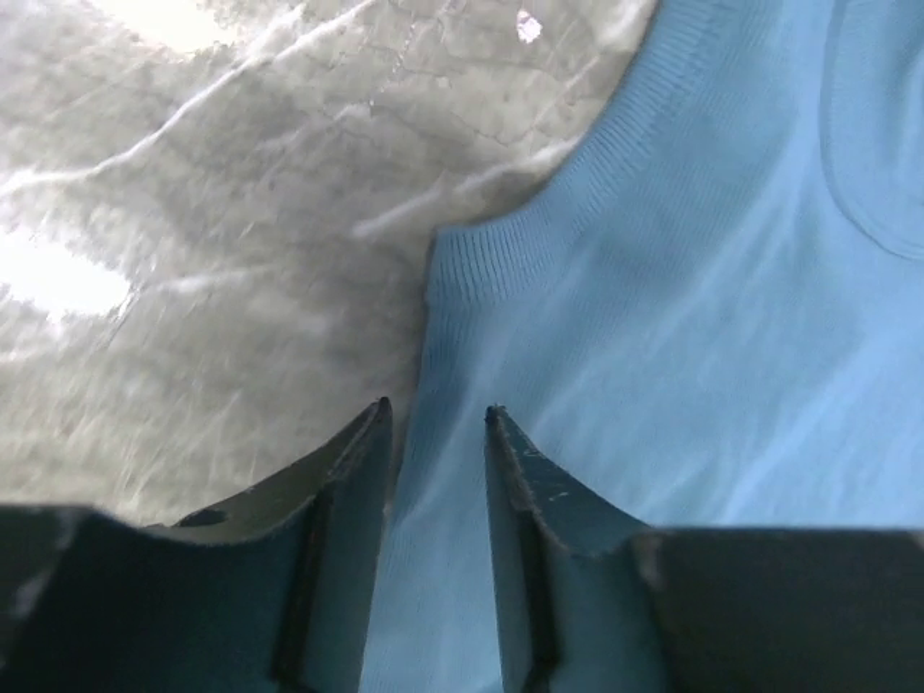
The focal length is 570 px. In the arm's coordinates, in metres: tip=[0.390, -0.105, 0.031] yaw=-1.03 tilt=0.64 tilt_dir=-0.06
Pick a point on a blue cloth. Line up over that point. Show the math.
Blue cloth: at (695, 318)
Spot straight below the gripper: (419, 394)
Offset right in the picture ≈ 0.097 m
Offset up in the picture ≈ 0.013 m
Picture right, in the arm's axes = (cos(yaw), sin(yaw)) = (cos(-1.03), sin(-1.03)) = (0.515, -0.857)
Picture up, in the arm's axes = (-sin(yaw), cos(yaw)) = (0.857, 0.515)
Move = offset right × picture right + offset up × picture up = 0.097 × (0.515, -0.857) + 0.013 × (0.857, 0.515) = (0.061, -0.076) m
Goal = tip + move = (0.390, -0.105) + (0.061, -0.076) = (0.451, -0.181) m
Distance to move = √(0.061² + (-0.076)²) = 0.097 m
Lined up before moving (within 0.02 m)? 0.097 ≥ 0.02, so no
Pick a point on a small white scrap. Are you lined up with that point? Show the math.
Small white scrap: at (527, 25)
Spot straight below the gripper: (419, 394)
Offset right in the picture ≈ 0.030 m
Offset up in the picture ≈ 0.096 m
Picture right, in the arm's axes = (cos(yaw), sin(yaw)) = (cos(-1.03), sin(-1.03)) = (0.515, -0.857)
Picture up, in the arm's axes = (-sin(yaw), cos(yaw)) = (0.857, 0.515)
Move = offset right × picture right + offset up × picture up = 0.030 × (0.515, -0.857) + 0.096 × (0.857, 0.515) = (0.098, 0.024) m
Goal = tip + move = (0.390, -0.105) + (0.098, 0.024) = (0.488, -0.081) m
Distance to move = √(0.098² + 0.024²) = 0.101 m
Lined up (within 0.02 m)? 0.101 ≥ 0.02, so no
